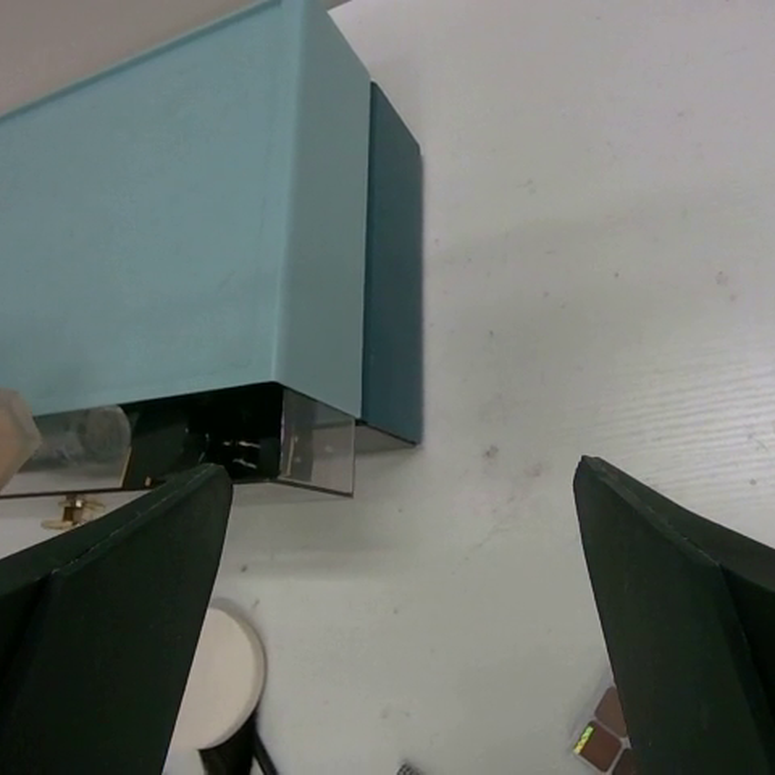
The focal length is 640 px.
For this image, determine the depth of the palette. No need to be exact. Around 33 cm.
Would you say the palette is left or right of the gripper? Right.
